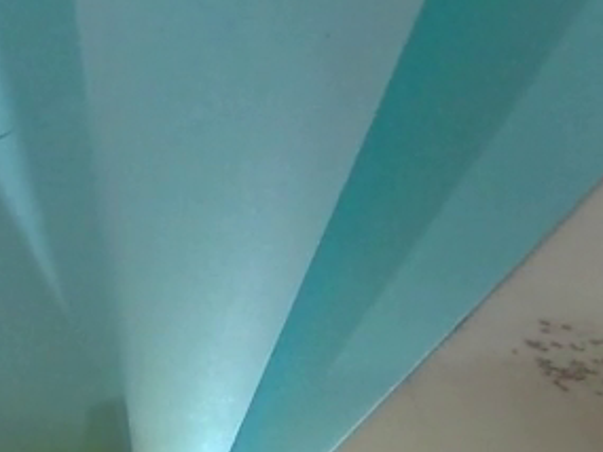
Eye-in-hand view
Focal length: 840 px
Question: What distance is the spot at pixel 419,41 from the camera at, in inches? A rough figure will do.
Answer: I'd estimate 3 in.

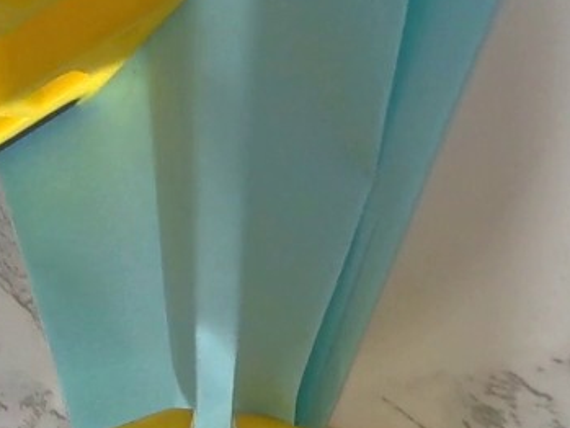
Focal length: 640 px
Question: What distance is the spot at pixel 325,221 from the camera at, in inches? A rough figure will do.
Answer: I'd estimate 3 in.

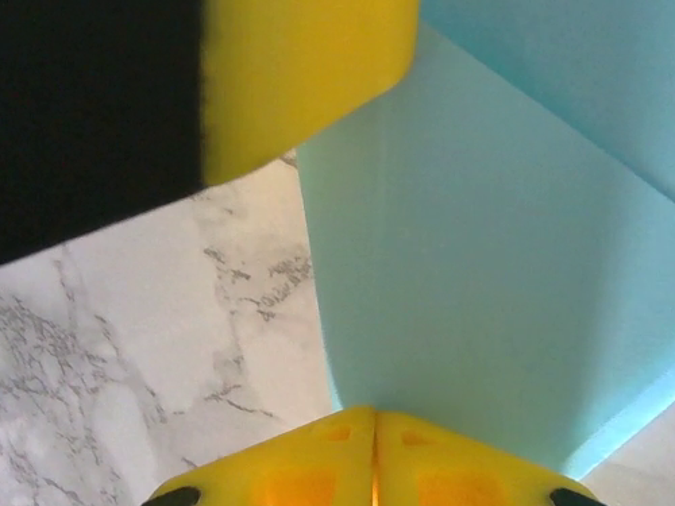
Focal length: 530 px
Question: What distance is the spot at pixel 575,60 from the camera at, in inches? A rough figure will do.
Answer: I'd estimate 3 in.

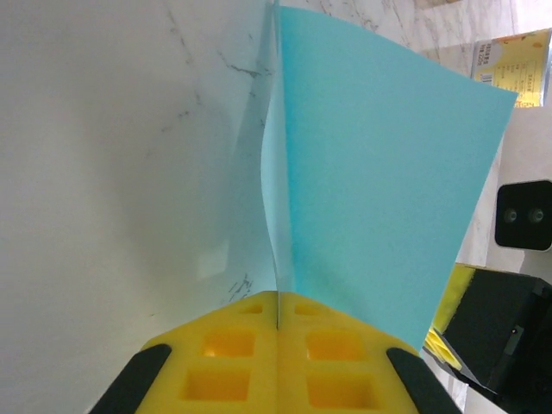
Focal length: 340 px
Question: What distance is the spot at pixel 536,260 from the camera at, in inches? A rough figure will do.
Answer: I'd estimate 8 in.

